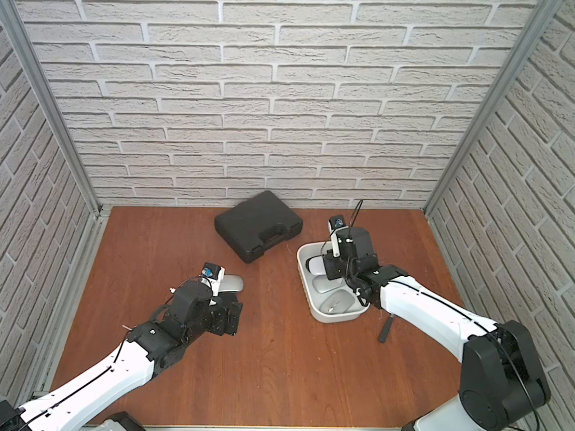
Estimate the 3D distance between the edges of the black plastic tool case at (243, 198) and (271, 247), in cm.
20.2
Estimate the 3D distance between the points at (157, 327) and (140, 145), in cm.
66.4
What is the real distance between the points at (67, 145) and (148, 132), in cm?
24.3
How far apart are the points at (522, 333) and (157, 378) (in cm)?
53.8
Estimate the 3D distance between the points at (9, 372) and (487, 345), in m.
0.966
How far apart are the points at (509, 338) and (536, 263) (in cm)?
44.7
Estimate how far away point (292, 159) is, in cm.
111.7
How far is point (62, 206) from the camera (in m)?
1.065
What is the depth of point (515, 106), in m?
0.880
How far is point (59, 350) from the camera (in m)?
0.926
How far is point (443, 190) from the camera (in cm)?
116.1
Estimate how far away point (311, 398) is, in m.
0.838
